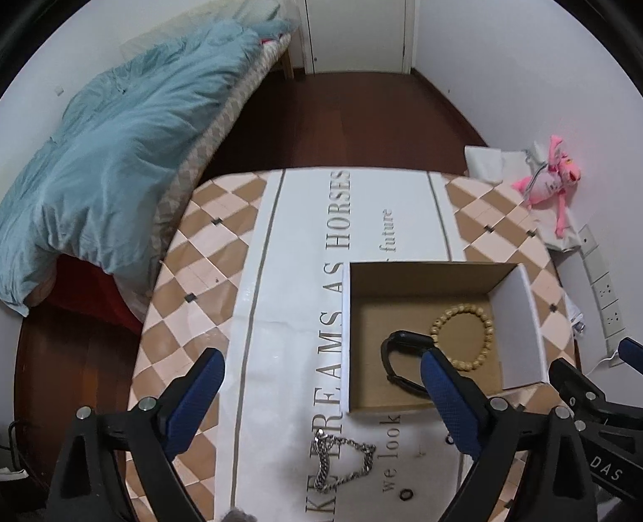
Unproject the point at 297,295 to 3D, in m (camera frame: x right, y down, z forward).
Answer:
(-0.026, 0.037, 0.276)

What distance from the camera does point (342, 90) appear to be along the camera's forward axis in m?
1.548

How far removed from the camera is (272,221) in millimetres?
334

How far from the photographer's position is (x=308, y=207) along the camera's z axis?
1.124 ft

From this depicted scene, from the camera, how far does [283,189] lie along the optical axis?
364mm

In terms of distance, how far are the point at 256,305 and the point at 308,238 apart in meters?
0.102

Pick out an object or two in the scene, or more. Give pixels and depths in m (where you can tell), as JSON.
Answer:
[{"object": "blue duvet", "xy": [110, 160]}, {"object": "wooden bead bracelet", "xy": [463, 338]}, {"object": "chunky silver chain", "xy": [344, 461]}, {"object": "open cardboard box", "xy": [346, 327], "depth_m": 0.182}, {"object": "black wristband", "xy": [396, 357], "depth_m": 0.231}]

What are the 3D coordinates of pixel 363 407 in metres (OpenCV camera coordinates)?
(0.040, 0.136, 0.209)

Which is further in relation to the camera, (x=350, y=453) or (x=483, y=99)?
(x=483, y=99)

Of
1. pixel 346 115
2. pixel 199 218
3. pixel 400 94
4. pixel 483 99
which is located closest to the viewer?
pixel 199 218

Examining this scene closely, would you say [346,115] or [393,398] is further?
[346,115]

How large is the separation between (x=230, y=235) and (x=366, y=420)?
0.904 feet

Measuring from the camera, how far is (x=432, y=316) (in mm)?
249

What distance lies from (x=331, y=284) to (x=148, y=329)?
23.9 cm

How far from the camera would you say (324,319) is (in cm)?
26.0

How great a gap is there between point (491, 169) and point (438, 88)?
1.183 m

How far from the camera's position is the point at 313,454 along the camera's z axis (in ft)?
0.617

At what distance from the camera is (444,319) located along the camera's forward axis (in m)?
0.240
